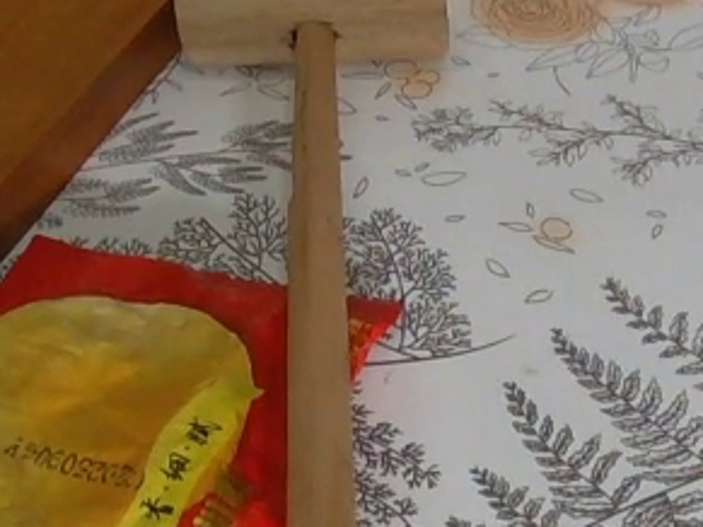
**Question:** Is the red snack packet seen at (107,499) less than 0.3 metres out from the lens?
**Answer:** Yes.

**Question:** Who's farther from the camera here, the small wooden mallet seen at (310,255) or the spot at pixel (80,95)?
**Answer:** The spot at pixel (80,95), it's more distant.

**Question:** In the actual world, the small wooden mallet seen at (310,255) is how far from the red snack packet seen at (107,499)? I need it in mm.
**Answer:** That's roughly 63 millimetres.

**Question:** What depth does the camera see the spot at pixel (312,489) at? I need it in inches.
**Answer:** The spot at pixel (312,489) sits about 6.4 inches away.

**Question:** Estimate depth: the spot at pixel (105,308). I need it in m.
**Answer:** Roughly 0.195 metres.

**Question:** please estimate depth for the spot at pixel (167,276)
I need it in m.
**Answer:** About 0.207 metres.

